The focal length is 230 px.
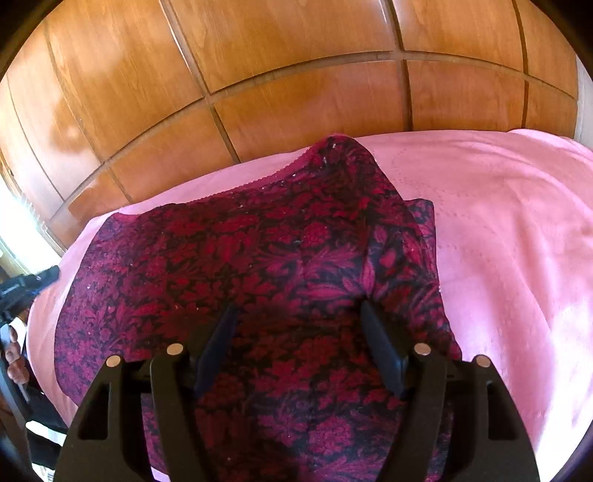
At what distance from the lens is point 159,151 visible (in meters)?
0.43

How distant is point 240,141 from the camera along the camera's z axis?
429mm

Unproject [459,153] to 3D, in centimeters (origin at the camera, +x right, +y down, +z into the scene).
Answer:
(24.8, -14.5, 26.0)

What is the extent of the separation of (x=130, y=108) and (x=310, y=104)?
0.40m

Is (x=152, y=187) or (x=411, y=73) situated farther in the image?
(x=152, y=187)

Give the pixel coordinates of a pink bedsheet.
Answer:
(519, 241)

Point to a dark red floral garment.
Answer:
(267, 259)

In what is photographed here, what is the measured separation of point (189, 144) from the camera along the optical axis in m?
0.42

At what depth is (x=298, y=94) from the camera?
0.35m

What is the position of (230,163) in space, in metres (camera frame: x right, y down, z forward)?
(-0.146, -0.190, 0.467)

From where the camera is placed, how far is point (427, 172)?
246mm

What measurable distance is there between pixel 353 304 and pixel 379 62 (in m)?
0.41

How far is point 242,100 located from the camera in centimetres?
36.0

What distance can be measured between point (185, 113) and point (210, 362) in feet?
1.56

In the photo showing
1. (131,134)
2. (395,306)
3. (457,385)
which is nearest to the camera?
(457,385)

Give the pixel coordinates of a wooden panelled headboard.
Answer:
[296, 74]

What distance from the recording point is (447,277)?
0.15 meters

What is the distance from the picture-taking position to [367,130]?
1.321 ft

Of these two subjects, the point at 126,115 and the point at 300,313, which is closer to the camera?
the point at 300,313

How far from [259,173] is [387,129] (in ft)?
0.91
